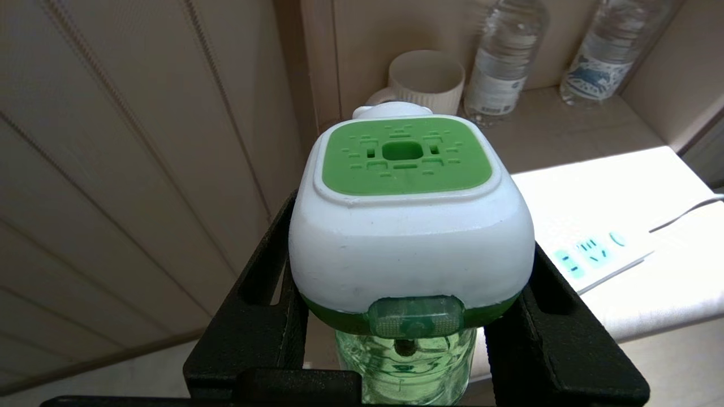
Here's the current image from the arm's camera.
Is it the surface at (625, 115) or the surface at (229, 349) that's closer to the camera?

The surface at (229, 349).

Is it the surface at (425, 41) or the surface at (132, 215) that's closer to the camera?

The surface at (425, 41).

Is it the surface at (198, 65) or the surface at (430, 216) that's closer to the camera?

The surface at (430, 216).

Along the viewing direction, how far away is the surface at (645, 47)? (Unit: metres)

0.499 meters.

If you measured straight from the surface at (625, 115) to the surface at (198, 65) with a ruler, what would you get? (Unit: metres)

0.579 meters.

